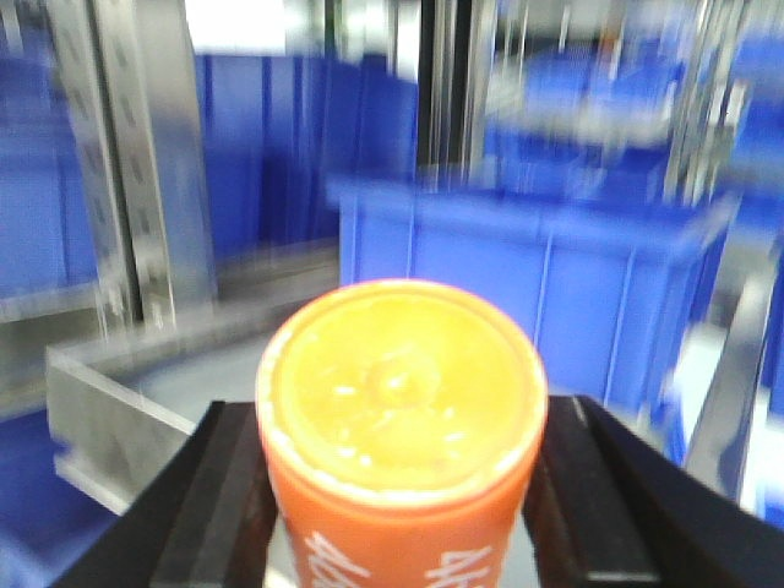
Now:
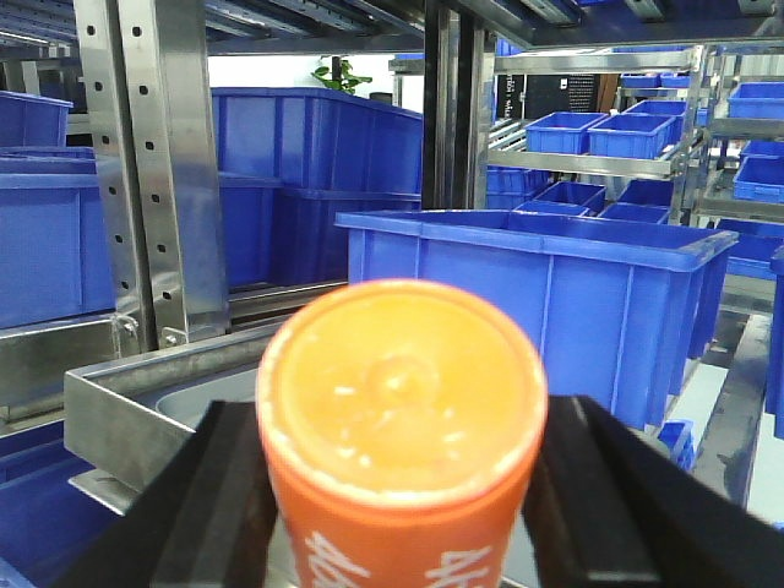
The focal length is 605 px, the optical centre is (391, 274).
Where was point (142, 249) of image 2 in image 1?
[125, 224]
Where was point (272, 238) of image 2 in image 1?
[262, 205]
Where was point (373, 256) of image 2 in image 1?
[364, 232]
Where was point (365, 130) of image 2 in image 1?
[357, 92]
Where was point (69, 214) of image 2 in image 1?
[48, 187]
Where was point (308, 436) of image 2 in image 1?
moved
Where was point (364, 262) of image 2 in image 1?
[356, 239]
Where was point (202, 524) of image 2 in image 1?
on the gripper
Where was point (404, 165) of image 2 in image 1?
[398, 129]
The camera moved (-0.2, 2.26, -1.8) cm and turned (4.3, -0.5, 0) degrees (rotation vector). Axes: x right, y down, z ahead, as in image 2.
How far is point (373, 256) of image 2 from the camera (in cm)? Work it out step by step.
In image 1: (364, 232)
Lens distortion: small
Corrected for the turn = (364, 232) rotated by (-4.3, 0.5, 0) degrees = (369, 277)
Parallax in y = 277 − 256 = 21 px
Pixels from centre = 277 − 274 = 3 px
Depth = (focal length × move down − pixels from centre × move ahead) / parallax = (605 × 2.26 − 3 × (-1.8)) / 21 = (1367.3 − (-5.4)) / 21 = 1372.7 / 21 = 65.4 cm
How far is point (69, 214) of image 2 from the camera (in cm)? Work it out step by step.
In image 1: (48, 187)
Lens distortion: small
Corrected for the turn = (48, 187) rotated by (-4.3, 0.5, 0) degrees = (58, 233)
Parallax in y = 233 − 214 = 19 px
Pixels from centre = 233 − 274 = -41 px
Depth = (focal length × move down − pixels from centre × move ahead) / parallax = (605 × 2.26 − (-41) × (-1.8)) / 19 = (1367.3 − 73.8) / 19 = 1293.5 / 19 = 68.1 cm
